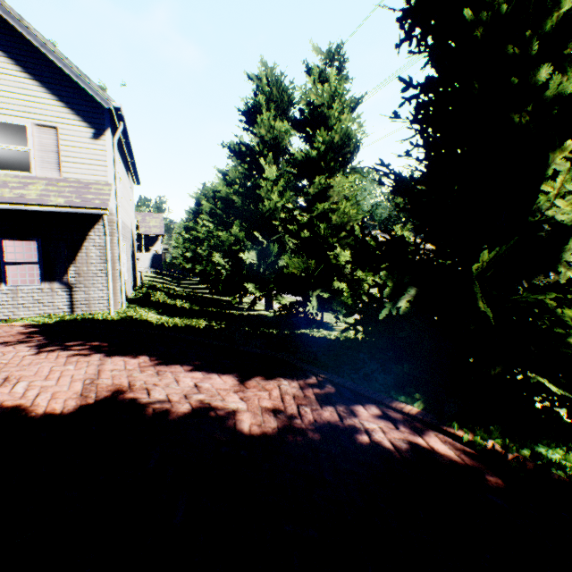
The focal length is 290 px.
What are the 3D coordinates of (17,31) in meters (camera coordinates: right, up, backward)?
(-7.96, 7.54, -8.48)

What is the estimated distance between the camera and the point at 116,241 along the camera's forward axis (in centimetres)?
1016

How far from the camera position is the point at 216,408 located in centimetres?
342

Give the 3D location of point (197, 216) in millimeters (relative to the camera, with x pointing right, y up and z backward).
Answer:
(-10466, 8234, -34000)

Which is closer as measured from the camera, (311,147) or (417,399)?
(417,399)

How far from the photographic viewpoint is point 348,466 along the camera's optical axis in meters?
2.69

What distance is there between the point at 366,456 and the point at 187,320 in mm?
8157

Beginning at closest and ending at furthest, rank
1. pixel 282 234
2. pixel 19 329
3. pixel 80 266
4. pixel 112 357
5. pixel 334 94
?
pixel 112 357 → pixel 19 329 → pixel 334 94 → pixel 80 266 → pixel 282 234

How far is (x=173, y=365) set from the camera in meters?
4.75

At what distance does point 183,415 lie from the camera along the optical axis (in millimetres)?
3285

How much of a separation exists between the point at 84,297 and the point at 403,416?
414 inches

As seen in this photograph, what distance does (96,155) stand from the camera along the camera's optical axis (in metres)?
9.54

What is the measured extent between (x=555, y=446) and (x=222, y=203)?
742 inches

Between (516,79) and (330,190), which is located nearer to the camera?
(516,79)

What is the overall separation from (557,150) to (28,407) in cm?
681

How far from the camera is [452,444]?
307 centimetres

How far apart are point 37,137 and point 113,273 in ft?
15.2

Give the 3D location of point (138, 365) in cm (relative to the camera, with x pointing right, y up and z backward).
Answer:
(-245, -132, -477)

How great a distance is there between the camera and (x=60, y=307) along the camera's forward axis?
9531mm

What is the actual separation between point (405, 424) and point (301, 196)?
780cm

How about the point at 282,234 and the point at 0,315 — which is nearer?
the point at 0,315

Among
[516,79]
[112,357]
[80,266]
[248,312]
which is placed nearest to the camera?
[516,79]

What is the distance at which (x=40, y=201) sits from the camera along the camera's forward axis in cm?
816
